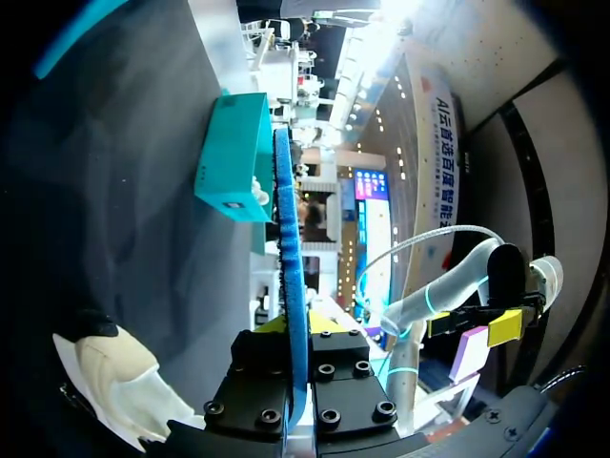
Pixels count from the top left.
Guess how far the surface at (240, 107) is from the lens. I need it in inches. 16.8 in.
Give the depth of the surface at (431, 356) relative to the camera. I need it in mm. 3871 mm.
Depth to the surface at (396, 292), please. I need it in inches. 232.3 in.
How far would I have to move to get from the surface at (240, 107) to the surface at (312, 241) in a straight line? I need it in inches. 234.3 in.
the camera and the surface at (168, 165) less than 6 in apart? No.
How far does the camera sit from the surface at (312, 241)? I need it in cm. 633.4 cm.
